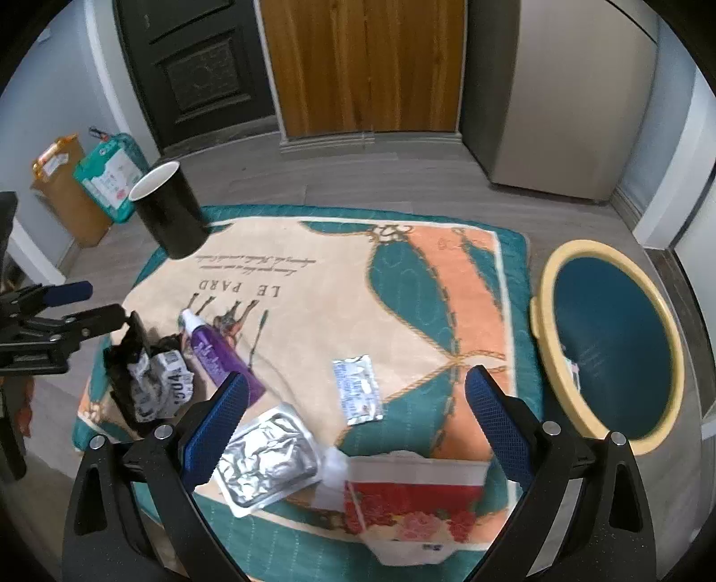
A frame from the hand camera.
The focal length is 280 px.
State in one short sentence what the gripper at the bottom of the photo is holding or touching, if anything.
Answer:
The gripper's jaws are open and don't appear to be holding anything.
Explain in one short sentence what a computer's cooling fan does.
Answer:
It moves air through the computer to carry heat away from its parts.
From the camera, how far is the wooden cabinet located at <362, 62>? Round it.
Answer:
60 centimeters
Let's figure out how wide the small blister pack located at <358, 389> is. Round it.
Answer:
3 centimeters
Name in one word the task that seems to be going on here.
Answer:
Cleaning
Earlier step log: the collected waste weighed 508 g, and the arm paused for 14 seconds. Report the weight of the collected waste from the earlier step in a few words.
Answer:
508 g
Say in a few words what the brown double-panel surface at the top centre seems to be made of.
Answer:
Wood or wood veneer
